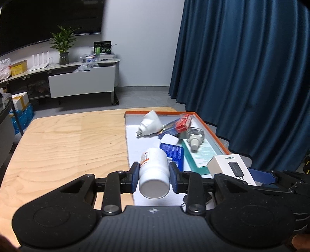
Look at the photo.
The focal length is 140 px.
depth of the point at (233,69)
Approx. 93.9 cm.
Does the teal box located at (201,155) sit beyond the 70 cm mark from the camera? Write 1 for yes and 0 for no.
0
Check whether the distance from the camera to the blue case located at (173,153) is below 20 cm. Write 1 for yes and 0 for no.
0
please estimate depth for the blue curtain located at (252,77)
Approx. 78.0 cm.
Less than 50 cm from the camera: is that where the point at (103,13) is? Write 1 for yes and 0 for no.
0
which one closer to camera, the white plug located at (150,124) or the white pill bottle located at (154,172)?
The white pill bottle.
